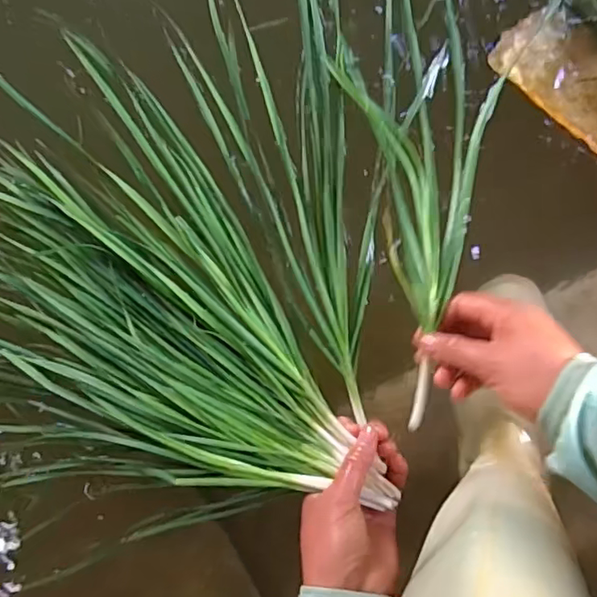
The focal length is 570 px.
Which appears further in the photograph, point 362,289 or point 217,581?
point 217,581

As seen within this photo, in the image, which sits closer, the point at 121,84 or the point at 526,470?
the point at 526,470

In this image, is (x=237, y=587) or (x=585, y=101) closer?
(x=585, y=101)

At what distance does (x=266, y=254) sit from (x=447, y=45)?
214 millimetres

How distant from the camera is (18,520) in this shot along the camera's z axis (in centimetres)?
55.4

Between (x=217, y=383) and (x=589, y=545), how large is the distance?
14.02 inches

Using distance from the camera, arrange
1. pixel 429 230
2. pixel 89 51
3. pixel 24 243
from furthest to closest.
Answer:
pixel 24 243
pixel 89 51
pixel 429 230

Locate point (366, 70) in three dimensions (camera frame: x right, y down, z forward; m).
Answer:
(0.053, -0.175, 0.436)

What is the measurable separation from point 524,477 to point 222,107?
0.365 m

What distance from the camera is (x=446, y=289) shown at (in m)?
0.401

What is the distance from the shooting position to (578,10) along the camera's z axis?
1.344 feet

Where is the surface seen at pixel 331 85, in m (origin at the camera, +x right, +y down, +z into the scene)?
(0.025, -0.162, 0.434)

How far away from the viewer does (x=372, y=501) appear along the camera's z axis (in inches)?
16.42

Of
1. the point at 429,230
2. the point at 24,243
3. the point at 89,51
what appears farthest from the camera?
the point at 24,243

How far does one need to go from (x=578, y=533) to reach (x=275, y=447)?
0.952ft

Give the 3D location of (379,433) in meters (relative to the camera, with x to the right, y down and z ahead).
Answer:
(0.061, 0.101, 0.424)

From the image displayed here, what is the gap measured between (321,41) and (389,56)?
0.054 metres

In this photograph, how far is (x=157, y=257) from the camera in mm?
479

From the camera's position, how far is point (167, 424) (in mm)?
468

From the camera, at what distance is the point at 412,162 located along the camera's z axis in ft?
1.336

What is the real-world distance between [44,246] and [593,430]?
1.495 ft

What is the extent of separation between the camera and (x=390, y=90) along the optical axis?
43.6 cm

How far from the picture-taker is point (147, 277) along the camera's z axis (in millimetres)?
472
